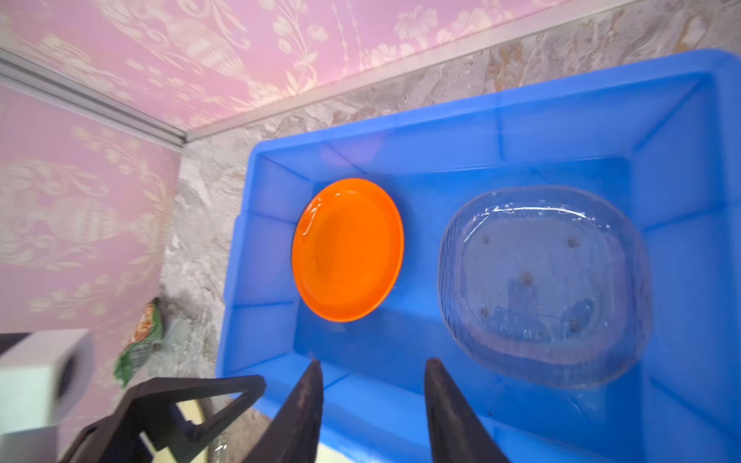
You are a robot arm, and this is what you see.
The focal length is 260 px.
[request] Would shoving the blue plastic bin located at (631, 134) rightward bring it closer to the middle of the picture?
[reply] No.
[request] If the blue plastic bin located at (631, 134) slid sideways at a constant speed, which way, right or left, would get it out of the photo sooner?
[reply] Right.
